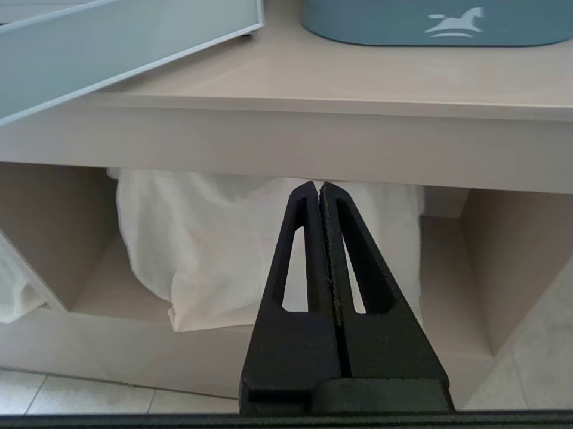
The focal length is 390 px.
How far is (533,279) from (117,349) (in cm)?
86.4

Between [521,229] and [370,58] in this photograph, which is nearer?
[370,58]

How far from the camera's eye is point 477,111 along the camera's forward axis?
1.168 ft

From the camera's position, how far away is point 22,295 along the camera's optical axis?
0.79m

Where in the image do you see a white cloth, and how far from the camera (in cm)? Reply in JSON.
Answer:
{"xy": [214, 238], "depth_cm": 68.4}

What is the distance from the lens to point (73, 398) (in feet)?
3.49

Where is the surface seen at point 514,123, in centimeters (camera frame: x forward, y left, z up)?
(36.6, -21.6, 8.7)

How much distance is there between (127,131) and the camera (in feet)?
1.40

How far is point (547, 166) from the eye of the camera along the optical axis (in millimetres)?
401

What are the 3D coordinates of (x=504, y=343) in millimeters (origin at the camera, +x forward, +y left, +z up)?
(679, -384, -228)

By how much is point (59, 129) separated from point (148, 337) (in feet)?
1.74

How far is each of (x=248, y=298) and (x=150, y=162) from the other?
1.166 feet

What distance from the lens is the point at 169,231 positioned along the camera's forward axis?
695 millimetres

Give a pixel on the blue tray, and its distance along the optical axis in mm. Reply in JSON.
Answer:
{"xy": [441, 24], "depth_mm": 418}

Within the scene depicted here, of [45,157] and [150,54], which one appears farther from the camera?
[45,157]

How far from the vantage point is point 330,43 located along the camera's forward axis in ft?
1.49

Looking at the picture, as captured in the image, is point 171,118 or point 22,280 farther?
point 22,280

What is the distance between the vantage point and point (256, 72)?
40.9 cm

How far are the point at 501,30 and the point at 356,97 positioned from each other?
0.20m
